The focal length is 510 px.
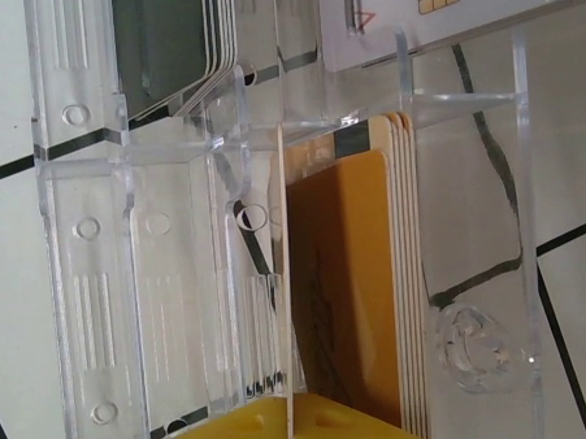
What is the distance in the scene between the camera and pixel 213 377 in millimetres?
173

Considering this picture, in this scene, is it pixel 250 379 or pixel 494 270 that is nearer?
pixel 250 379

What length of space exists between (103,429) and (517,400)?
156mm

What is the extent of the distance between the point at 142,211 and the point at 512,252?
0.458 feet

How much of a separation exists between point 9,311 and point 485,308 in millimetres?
169

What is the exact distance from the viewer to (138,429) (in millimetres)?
168

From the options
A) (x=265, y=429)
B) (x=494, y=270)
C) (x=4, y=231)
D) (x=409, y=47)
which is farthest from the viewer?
(x=494, y=270)

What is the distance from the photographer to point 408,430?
8.3 cm

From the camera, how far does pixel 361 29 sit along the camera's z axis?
0.344ft

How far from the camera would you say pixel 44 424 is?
0.533 feet

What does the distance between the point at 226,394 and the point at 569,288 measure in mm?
142

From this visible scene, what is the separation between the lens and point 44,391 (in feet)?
0.534

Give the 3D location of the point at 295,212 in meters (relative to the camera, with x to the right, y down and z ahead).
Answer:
(0.000, -0.001, 0.109)

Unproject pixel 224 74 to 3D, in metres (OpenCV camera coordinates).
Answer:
(-0.014, -0.029, 0.102)

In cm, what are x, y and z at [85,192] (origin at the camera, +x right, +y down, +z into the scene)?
(-6.7, -0.9, 16.4)

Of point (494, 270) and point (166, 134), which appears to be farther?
point (494, 270)

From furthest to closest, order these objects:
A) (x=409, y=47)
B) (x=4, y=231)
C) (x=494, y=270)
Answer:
1. (x=494, y=270)
2. (x=4, y=231)
3. (x=409, y=47)

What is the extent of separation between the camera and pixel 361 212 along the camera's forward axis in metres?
0.090

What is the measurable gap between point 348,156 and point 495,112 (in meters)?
0.129

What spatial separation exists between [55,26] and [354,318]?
13.7cm

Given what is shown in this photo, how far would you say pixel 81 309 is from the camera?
6.47 inches

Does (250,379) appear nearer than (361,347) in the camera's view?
No

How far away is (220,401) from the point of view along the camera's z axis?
0.568 feet
